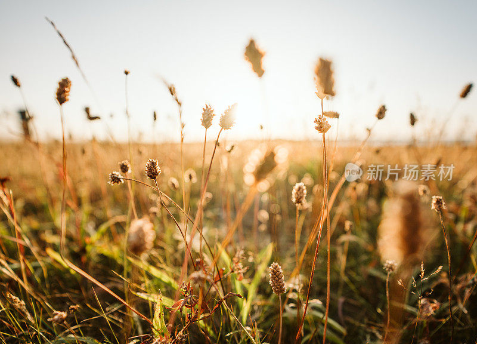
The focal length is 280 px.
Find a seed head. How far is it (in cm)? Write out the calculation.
Pixel: (324, 78)
Endpoints: (322, 58), (325, 96)
Span in pixels = √((325 − 322)² + (96 − 58)²) = 38 px
Real span ≈ 2.3 cm
Depth = focal length × real span ÷ span in pixels = 280 × 2.3 ÷ 38 = 16.9 cm
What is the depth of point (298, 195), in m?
0.222
